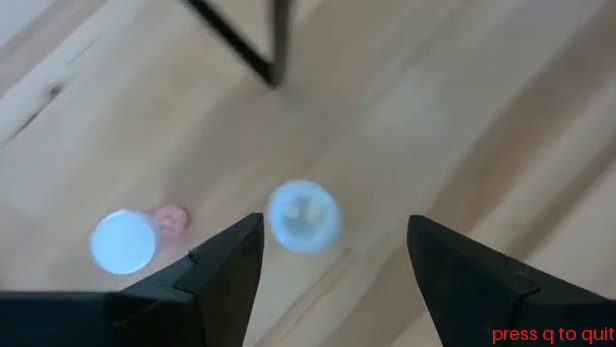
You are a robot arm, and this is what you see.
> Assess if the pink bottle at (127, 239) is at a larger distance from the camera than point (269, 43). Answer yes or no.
No
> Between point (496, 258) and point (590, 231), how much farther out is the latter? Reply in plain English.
Compared with point (496, 258), point (590, 231) is farther from the lens by 16.3 centimetres.
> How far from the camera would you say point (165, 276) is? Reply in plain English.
Looking through the camera, point (165, 276) is about 6.4 centimetres away.
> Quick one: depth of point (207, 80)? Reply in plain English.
Along the camera's viewing axis, point (207, 80) is 21.3 centimetres out.
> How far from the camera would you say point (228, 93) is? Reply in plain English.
The depth of point (228, 93) is 21.5 centimetres.
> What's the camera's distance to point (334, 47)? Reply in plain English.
Relative to the camera, point (334, 47) sits at a depth of 21.7 centimetres.
